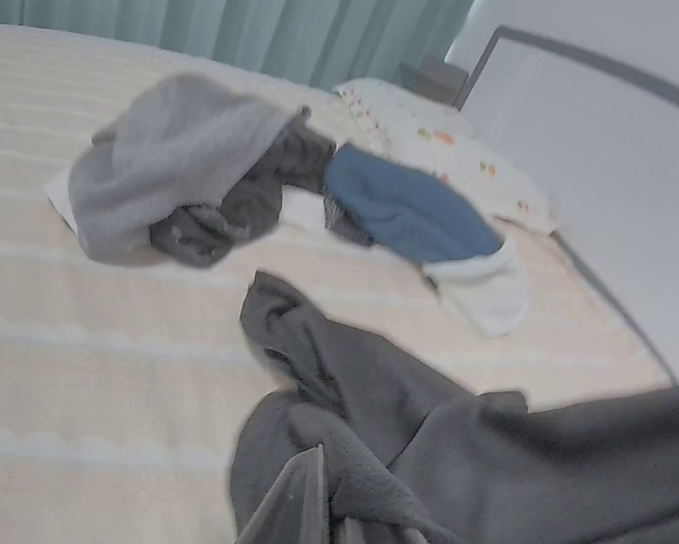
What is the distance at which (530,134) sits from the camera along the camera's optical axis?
0.89m

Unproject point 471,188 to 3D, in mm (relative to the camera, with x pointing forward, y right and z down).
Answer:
(679, 262, -165)

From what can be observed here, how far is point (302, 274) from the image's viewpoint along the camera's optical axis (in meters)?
0.35

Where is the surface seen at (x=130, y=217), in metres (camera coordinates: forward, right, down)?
(0.240, -0.155, -0.041)

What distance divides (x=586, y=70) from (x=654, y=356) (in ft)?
2.29

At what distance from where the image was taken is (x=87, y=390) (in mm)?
183

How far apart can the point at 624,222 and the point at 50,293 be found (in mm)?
909

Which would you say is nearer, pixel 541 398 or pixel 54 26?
pixel 541 398

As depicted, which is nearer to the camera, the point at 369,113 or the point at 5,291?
the point at 5,291

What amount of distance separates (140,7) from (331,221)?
49.98 inches

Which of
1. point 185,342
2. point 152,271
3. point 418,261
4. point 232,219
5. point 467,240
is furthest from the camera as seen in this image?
point 418,261

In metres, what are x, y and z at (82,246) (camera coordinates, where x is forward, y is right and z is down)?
(0.247, -0.206, -0.021)

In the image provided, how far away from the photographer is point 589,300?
61.4 cm

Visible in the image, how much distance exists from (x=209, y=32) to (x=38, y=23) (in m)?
0.68

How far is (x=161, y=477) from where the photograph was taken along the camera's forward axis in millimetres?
168

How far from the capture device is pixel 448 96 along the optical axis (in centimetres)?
124.2

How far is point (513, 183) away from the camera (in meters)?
0.73

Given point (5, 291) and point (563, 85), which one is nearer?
point (5, 291)

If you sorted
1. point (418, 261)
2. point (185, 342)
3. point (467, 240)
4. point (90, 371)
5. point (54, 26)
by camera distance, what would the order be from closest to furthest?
point (90, 371) → point (185, 342) → point (467, 240) → point (418, 261) → point (54, 26)

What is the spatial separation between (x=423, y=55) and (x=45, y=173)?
1.57 m

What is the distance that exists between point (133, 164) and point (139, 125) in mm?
59

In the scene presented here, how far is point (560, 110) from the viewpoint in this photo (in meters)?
0.80

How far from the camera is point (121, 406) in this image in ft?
0.61
